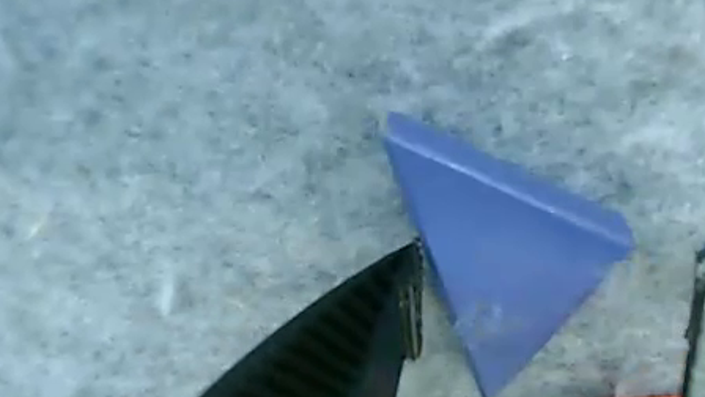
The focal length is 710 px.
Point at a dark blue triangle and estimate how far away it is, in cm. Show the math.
Position in the image: (518, 248)
Opposite edges: (431, 259), (580, 198)
Apparent span = √((580 − 431)² + (259 − 198)²) = 161 px
Real span ≈ 2.7 cm
Depth = focal length × real span / apparent span = 710 × 2.7 / 161 = 11.9 cm
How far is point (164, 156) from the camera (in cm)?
12.0
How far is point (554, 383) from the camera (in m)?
0.151
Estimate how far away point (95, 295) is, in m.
0.138
